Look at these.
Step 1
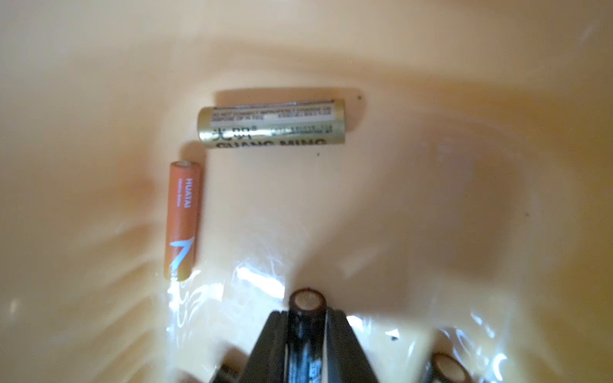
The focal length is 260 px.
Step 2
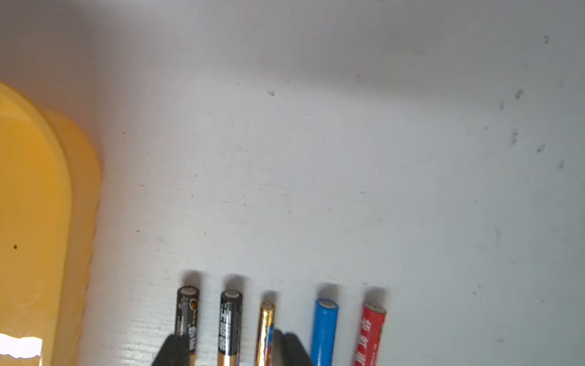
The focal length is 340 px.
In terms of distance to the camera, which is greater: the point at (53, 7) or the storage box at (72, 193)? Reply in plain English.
Seen from the camera, of the point at (53, 7) and the storage box at (72, 193) the further one is the point at (53, 7).
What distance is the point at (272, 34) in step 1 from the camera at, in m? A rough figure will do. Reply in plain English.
Along the camera's viewing axis, the point at (272, 34) in step 1 is 0.08 m out.
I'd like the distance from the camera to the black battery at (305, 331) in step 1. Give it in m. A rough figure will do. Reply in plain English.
Looking through the camera, the black battery at (305, 331) in step 1 is about 0.09 m away.
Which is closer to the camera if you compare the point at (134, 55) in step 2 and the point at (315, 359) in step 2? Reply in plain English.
Of the two, the point at (134, 55) in step 2 and the point at (315, 359) in step 2, the one nearest the camera is the point at (134, 55) in step 2.
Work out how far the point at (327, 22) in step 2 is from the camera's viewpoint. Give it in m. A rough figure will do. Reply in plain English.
The distance between the lens and the point at (327, 22) in step 2 is 0.21 m.
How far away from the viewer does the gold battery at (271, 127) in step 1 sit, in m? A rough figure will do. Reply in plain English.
The range from the camera to the gold battery at (271, 127) in step 1 is 0.08 m.
